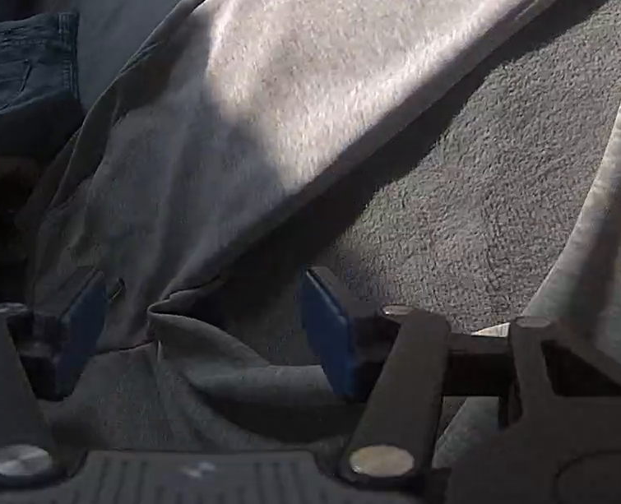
Question: Which has the larger distance to the camera, point <278, 116> or the sweatpants located at <395, 27>? Reply in plain English.
Answer: Looking at point <278, 116> and the sweatpants located at <395, 27>, the one further back is point <278, 116>.

Question: Which has the larger distance to the camera, point <411, 47> or point <506, 90>? Reply in plain English.
Answer: Looking at point <411, 47> and point <506, 90>, the one further back is point <411, 47>.

Question: Which has the larger distance to the camera, point <82, 95> or point <436, 16>? Reply in plain English.
Answer: Looking at point <82, 95> and point <436, 16>, the one further back is point <82, 95>.

Question: Which has the larger distance to the camera, point <166, 460> or point <232, 442>? Reply in plain English.
Answer: Looking at point <166, 460> and point <232, 442>, the one further back is point <232, 442>.

